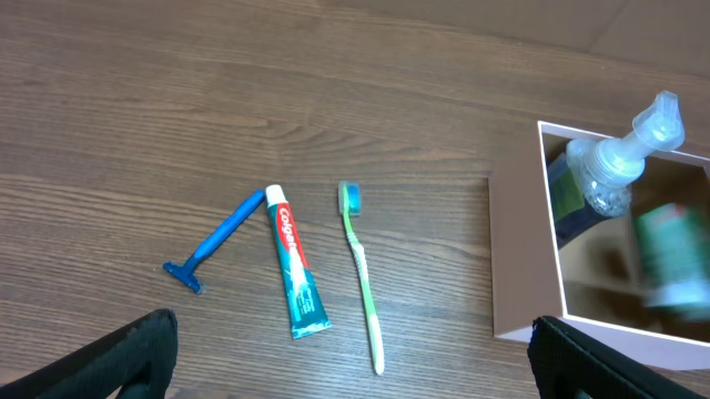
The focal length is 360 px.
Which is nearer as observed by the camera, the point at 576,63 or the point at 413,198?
the point at 413,198

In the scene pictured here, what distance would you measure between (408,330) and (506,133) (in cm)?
29.0

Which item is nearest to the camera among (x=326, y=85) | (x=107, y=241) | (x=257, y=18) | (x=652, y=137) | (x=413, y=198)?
(x=652, y=137)

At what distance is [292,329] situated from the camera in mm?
315

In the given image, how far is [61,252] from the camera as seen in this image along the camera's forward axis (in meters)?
0.32

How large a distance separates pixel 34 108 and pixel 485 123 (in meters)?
0.52

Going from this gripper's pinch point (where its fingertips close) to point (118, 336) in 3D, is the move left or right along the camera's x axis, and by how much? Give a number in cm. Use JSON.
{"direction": "left", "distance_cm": 4.9}

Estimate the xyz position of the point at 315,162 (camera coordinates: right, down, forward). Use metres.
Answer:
(-0.046, -0.043, 0.403)

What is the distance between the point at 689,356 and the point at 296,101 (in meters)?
0.45

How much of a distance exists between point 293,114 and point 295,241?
17.0cm

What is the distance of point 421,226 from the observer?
38.4cm

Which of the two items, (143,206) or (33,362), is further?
(143,206)

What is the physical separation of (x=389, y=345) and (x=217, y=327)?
5.94 inches

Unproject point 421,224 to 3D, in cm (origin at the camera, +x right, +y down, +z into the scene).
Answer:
(6.9, 2.5, 38.5)

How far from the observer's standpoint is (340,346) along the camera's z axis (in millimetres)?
315

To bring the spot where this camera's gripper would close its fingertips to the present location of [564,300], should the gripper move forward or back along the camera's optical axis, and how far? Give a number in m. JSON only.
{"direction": "forward", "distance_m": 0.162}

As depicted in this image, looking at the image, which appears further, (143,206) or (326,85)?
(326,85)

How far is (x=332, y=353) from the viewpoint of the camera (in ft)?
1.02

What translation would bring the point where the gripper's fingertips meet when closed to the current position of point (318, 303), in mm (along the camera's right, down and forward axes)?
(-33, 58, 226)

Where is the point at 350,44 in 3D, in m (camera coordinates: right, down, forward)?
(-0.009, -0.220, 0.506)

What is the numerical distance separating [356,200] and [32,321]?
29.4 centimetres

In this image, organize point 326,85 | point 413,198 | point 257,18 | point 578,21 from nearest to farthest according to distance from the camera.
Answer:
1. point 413,198
2. point 326,85
3. point 257,18
4. point 578,21

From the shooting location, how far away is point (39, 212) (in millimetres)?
331

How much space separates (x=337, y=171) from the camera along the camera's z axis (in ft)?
1.32

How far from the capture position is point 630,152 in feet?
0.93

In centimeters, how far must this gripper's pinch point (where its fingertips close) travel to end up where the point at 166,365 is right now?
4.8

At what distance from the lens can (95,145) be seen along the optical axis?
372 mm
